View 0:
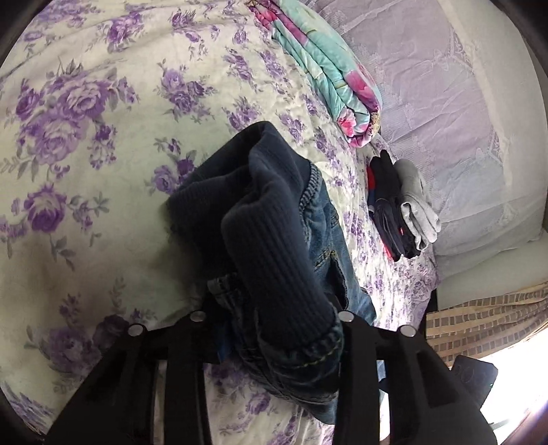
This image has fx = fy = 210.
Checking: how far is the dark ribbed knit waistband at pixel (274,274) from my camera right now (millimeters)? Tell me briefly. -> 65 mm or so.
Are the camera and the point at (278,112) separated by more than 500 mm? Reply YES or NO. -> NO
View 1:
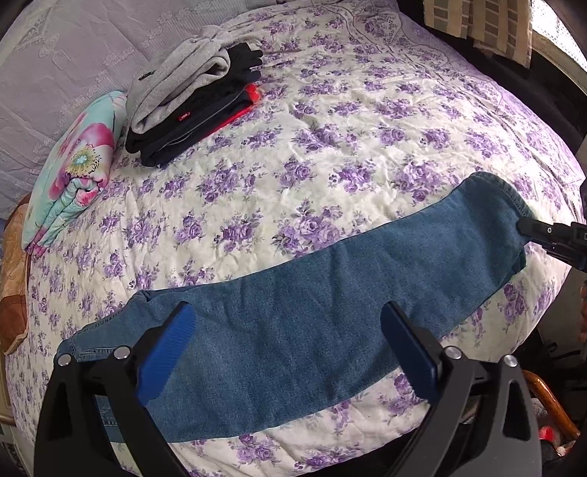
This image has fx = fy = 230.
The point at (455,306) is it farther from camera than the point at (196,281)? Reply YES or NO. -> NO
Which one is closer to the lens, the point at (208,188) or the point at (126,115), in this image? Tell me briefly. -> The point at (208,188) is closest.
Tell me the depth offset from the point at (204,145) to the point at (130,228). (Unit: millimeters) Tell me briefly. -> Looks like -51 mm.
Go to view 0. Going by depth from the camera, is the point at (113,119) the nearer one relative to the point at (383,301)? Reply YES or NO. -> YES
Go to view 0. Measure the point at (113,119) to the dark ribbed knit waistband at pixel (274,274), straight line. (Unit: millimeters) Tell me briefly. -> 107 mm or so.
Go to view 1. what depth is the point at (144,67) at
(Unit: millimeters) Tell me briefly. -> It's 324 mm away.
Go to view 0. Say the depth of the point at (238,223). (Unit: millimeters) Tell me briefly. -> Around 62 mm.
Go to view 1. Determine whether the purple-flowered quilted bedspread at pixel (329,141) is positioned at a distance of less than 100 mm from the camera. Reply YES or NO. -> NO
